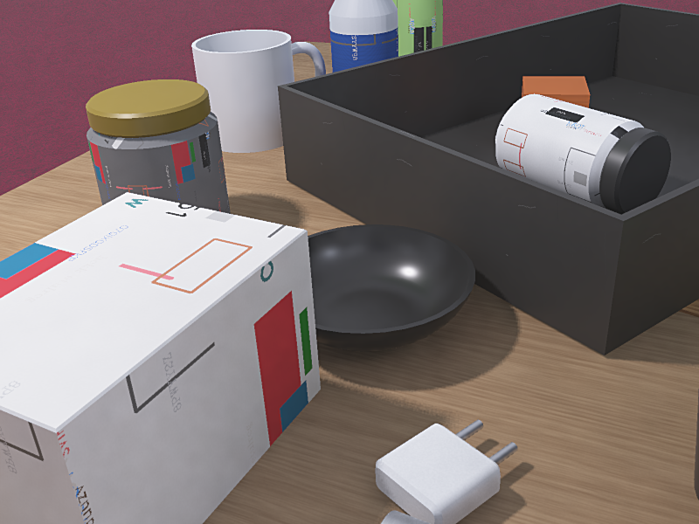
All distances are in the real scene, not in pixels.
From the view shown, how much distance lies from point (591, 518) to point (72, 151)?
95.34 inches

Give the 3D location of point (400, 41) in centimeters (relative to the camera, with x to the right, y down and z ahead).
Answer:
(5.2, -22.3, 76.8)

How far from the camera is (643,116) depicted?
674 mm

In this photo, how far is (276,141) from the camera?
0.661m

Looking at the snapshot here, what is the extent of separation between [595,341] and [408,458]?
0.133 meters

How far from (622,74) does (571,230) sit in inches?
18.65

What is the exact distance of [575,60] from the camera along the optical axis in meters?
0.742

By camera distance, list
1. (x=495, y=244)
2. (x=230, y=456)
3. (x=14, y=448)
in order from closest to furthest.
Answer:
(x=14, y=448)
(x=230, y=456)
(x=495, y=244)

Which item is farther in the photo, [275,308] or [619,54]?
[619,54]

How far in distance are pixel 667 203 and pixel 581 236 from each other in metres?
0.042

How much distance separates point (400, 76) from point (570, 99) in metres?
0.135

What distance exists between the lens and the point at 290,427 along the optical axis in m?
0.347

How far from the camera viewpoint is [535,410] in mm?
350

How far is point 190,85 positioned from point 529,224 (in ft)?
0.786

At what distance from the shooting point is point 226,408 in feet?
0.979

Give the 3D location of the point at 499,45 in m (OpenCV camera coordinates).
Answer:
(0.133, -0.192, 0.672)

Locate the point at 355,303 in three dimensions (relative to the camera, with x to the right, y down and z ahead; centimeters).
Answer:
(0.3, 2.3, 42.9)

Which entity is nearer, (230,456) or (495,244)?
(230,456)

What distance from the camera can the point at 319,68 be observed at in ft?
2.284

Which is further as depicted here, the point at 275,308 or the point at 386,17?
the point at 386,17

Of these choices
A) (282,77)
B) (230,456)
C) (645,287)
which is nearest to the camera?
(230,456)

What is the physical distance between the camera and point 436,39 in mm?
768

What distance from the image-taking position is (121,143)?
452 mm
